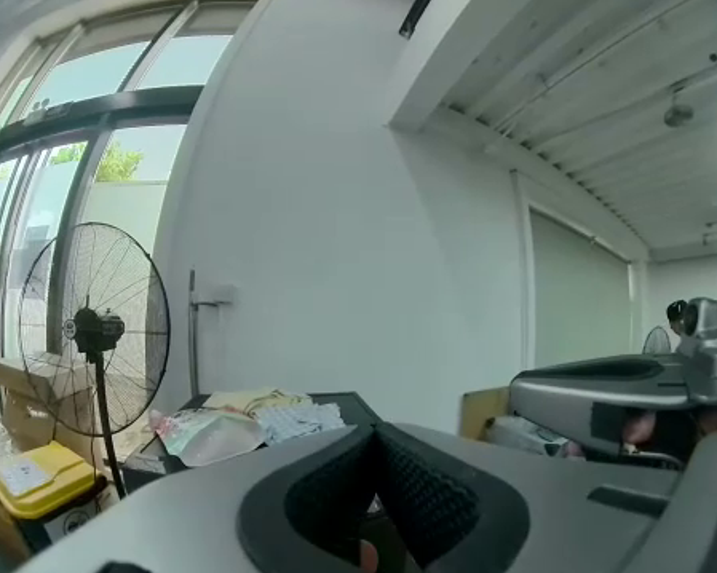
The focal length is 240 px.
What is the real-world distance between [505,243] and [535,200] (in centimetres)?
75.4

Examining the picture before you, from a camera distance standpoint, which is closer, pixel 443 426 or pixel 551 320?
pixel 443 426

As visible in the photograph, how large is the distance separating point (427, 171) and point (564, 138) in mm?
1401

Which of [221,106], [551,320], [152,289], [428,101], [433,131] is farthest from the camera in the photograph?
[551,320]

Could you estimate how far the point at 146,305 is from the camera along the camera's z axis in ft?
2.889

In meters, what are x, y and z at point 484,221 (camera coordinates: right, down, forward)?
(0.874, -0.472, 1.557)

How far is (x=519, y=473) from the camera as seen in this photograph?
0.171ft

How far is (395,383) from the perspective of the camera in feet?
3.976

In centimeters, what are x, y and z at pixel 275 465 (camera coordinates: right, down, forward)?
(-2.8, 5.9, 6.6)

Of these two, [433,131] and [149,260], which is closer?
[149,260]

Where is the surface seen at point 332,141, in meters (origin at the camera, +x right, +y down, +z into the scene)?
(-0.145, -0.810, 1.254)

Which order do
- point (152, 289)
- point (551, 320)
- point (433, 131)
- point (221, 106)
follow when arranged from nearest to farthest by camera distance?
point (152, 289) < point (221, 106) < point (433, 131) < point (551, 320)

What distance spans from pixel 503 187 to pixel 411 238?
3.486ft

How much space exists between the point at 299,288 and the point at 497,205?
1543mm

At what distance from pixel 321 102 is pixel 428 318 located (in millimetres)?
1409

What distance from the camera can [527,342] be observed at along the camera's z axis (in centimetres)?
156.0

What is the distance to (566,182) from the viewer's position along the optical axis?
1.959m

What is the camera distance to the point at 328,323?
1.139 metres

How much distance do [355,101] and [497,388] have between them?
2.106m

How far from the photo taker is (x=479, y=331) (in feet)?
4.699

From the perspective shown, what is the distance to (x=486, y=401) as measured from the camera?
1.376m

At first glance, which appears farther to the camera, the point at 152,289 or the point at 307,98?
the point at 307,98

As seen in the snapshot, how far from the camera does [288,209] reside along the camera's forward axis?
1.139m
